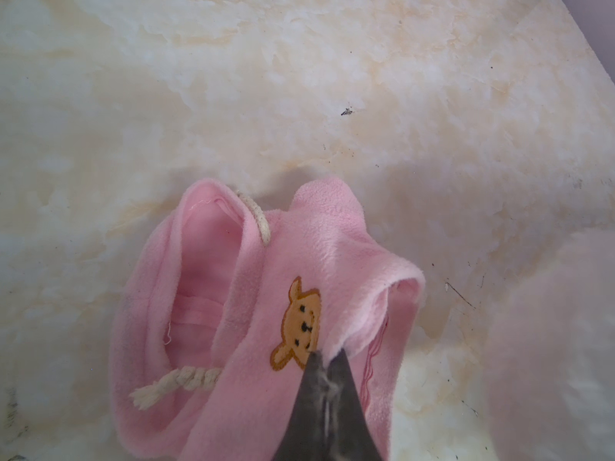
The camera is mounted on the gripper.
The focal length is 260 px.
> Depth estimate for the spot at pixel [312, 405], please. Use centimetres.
6.8
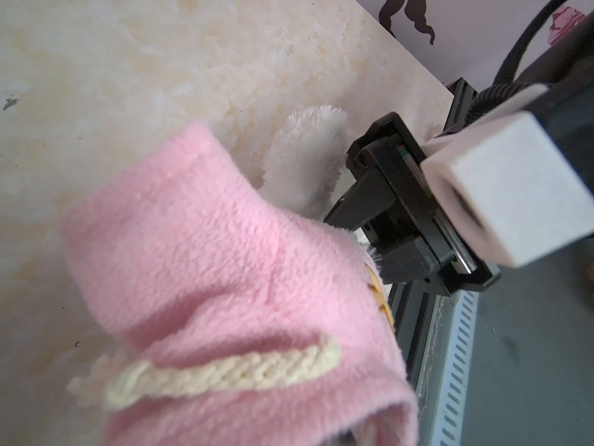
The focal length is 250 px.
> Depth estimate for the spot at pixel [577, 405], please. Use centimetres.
37.0
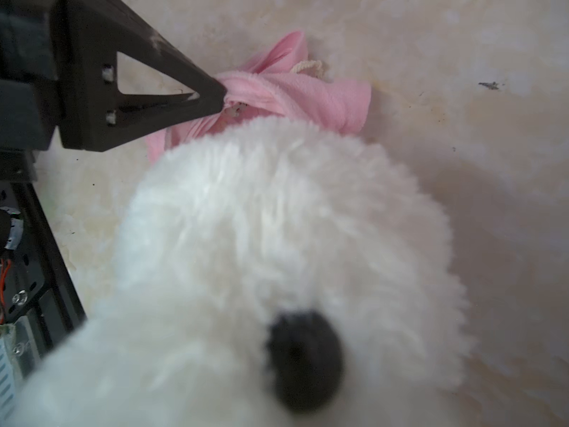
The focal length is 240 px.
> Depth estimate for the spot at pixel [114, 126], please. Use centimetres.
11.2
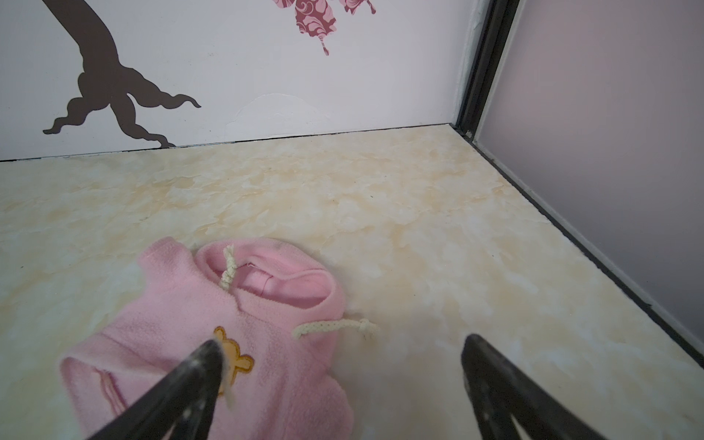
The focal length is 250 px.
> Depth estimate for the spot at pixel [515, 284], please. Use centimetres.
22.4
